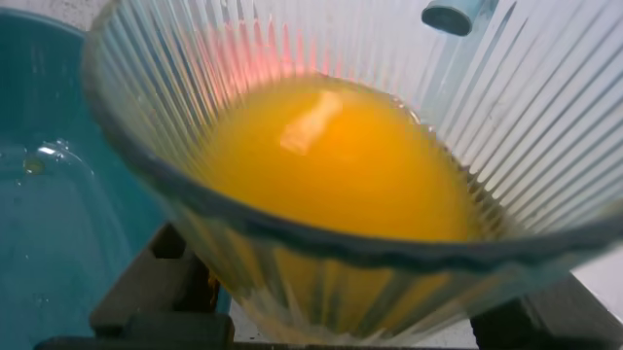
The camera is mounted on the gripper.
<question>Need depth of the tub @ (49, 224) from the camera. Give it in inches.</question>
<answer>7.4 inches</answer>
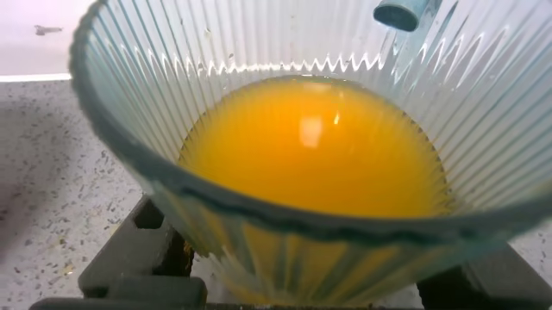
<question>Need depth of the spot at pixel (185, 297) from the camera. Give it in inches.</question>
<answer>2.4 inches</answer>
